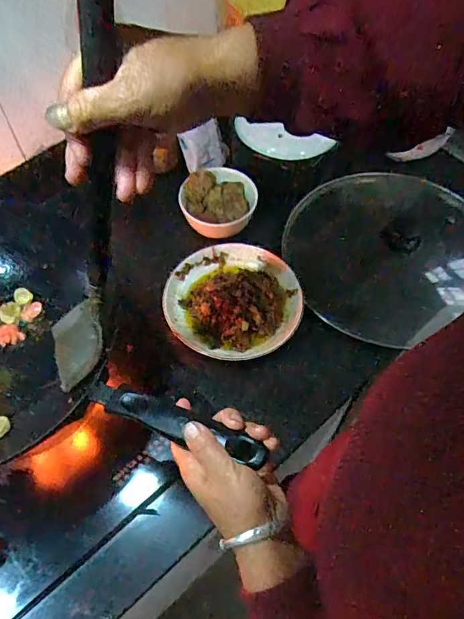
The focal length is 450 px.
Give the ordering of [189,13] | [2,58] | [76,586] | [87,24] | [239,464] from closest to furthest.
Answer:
1. [87,24]
2. [239,464]
3. [76,586]
4. [2,58]
5. [189,13]

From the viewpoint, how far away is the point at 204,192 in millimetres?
732

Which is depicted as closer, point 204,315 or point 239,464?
point 239,464

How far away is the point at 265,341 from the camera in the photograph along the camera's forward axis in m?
0.633

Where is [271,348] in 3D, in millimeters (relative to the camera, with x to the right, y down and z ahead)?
(54, 56, 622)

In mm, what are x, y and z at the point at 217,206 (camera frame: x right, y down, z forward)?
(-23, -153, 727)

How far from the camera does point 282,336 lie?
0.630 m

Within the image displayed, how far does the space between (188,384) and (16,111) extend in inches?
17.69

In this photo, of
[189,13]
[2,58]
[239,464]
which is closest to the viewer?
[239,464]

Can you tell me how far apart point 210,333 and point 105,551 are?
31.0 cm

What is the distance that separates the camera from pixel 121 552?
1.639ft

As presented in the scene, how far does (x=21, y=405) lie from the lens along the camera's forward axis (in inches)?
20.13

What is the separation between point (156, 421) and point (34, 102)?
0.524 metres

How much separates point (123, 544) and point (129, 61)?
0.478m

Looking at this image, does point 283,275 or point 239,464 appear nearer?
point 239,464

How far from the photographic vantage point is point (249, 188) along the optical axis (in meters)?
0.734

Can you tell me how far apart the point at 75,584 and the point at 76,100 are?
481mm

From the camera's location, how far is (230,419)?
0.364 m

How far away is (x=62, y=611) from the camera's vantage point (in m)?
0.464

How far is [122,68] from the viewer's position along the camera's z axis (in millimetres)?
303

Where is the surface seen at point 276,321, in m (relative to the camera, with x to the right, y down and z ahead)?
(0.061, 0.020, 0.643)

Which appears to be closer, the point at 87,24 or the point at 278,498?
the point at 87,24
